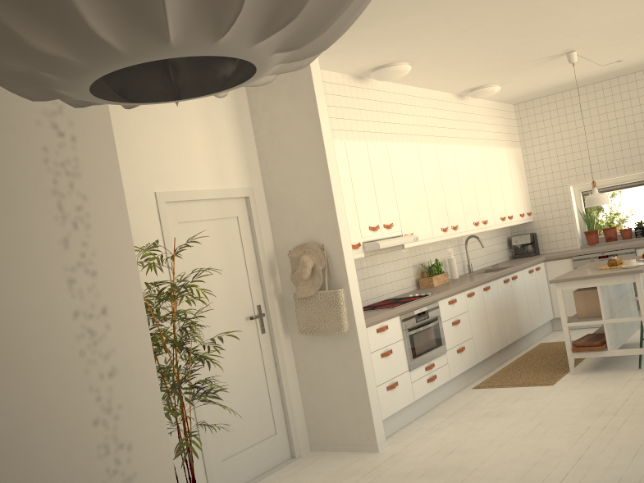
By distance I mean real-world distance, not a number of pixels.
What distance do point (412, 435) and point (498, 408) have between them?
0.79 metres

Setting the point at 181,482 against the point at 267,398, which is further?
the point at 267,398

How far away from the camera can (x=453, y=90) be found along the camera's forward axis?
768 cm

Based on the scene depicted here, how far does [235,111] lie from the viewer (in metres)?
5.39

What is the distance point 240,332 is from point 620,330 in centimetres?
365

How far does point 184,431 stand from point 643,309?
4.02 meters

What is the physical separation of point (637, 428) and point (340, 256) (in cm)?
227

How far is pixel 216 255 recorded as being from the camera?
16.6 ft

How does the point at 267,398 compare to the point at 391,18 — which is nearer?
the point at 391,18

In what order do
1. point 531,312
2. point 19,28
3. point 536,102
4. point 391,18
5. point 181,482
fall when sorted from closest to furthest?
point 19,28 → point 181,482 → point 391,18 → point 531,312 → point 536,102

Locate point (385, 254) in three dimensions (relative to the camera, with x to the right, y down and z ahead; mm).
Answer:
(595, 124, 6828)

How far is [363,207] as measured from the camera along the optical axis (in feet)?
19.7

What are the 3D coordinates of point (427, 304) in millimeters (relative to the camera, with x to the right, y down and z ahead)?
(899, 541, 6193)

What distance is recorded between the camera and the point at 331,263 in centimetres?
522

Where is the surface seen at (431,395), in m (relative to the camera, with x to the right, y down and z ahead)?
(0.92, 1.30, 6.11)

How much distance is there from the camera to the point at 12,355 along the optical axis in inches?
71.9

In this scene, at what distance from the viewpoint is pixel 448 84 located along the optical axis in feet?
23.9

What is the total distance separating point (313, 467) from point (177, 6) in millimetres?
4842

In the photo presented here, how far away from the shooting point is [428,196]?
23.0ft

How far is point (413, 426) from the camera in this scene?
18.6ft

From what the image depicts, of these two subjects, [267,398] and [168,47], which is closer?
[168,47]

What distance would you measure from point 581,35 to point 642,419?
3.26 metres

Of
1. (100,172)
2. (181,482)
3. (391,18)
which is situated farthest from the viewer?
(391,18)
